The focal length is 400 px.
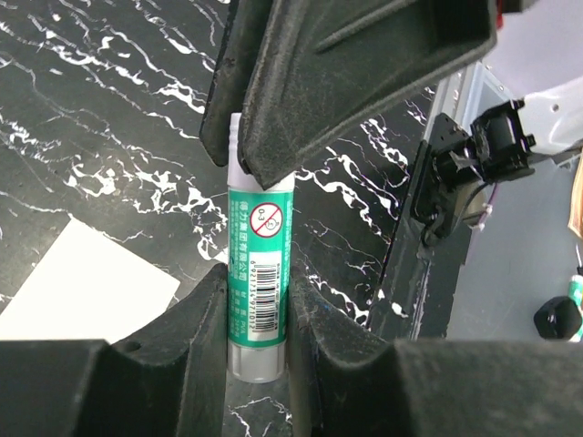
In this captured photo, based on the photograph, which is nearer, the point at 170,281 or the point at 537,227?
the point at 170,281

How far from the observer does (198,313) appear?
0.300ft

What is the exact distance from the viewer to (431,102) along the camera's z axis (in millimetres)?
639

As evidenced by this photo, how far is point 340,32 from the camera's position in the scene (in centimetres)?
10.3

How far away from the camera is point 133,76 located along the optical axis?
39.0 centimetres

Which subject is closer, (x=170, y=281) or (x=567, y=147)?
(x=170, y=281)

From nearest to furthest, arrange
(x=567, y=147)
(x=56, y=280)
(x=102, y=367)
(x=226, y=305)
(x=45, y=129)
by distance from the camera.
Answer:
(x=102, y=367) → (x=226, y=305) → (x=56, y=280) → (x=45, y=129) → (x=567, y=147)

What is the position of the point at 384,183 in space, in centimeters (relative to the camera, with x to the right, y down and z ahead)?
(12.3, -4.7, 53.6)

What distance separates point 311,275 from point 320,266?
0.016 meters

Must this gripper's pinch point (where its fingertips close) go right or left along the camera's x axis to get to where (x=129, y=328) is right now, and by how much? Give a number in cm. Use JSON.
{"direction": "left", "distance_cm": 12.6}

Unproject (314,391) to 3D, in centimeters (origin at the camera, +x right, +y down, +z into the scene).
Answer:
(0.4, 2.8, 6.4)

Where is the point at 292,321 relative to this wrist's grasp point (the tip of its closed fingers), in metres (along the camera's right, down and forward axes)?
(0.013, 0.008, -0.044)

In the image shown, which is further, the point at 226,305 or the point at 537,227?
the point at 537,227

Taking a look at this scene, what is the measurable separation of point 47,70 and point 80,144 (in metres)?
0.076

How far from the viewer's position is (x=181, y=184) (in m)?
0.386

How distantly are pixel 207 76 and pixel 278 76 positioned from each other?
14.66 inches

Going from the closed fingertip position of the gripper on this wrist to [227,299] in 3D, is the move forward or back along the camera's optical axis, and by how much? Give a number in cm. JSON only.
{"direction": "back", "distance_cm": 3.0}

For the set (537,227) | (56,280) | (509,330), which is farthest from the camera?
(537,227)

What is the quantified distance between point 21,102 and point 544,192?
812mm

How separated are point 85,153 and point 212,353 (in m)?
0.320

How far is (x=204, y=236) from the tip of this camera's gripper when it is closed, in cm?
24.7

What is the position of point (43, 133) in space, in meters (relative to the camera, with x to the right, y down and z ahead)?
(-0.219, -0.075, 0.331)

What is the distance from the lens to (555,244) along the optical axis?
71.6cm

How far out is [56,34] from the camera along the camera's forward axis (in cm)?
35.9

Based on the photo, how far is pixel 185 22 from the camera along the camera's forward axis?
0.439m

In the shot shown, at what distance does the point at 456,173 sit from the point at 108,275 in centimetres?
45.4

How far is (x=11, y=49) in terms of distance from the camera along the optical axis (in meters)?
0.335
